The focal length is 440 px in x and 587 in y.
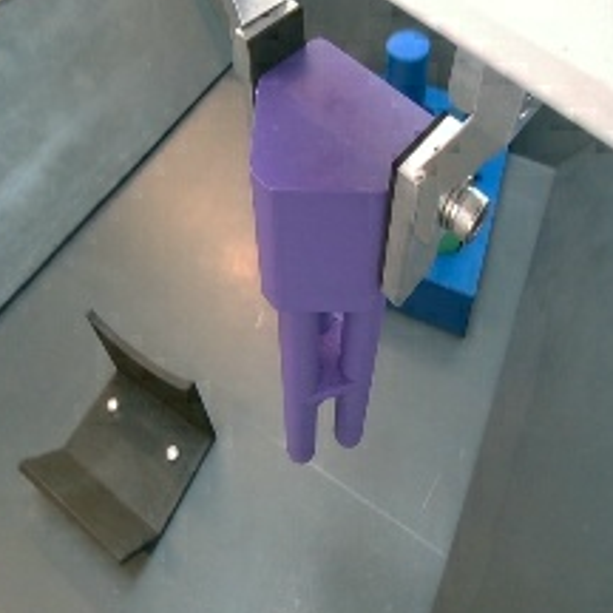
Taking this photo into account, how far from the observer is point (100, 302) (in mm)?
496

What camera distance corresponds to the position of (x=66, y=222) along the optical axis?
54.4 cm

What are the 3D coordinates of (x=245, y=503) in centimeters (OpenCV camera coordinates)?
(-5.1, 12.5, 37.8)

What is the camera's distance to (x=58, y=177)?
1.786 ft

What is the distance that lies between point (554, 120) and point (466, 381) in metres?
0.278

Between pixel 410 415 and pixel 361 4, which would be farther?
pixel 361 4

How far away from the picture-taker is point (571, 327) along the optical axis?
36.5 cm

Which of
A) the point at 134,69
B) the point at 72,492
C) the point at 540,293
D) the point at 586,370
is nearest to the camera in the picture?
the point at 586,370

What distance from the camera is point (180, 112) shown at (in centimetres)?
64.4

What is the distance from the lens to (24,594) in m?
0.360

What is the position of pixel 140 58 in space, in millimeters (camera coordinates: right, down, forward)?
(-235, -265, 621)

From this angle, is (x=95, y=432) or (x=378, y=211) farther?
(x=95, y=432)

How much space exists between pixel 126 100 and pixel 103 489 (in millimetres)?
402

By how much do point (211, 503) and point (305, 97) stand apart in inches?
12.39

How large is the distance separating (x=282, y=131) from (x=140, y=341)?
388 millimetres

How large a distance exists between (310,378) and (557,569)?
0.199m

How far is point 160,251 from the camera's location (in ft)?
1.722

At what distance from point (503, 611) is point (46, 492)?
34.4 cm

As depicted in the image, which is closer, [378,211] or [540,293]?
[378,211]

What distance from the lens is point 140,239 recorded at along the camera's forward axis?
0.536 metres

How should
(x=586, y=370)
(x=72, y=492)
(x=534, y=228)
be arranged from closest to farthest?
(x=586, y=370) → (x=72, y=492) → (x=534, y=228)

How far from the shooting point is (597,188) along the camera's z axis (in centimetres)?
43.9

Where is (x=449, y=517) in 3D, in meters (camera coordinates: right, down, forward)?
(0.116, 0.128, 0.357)
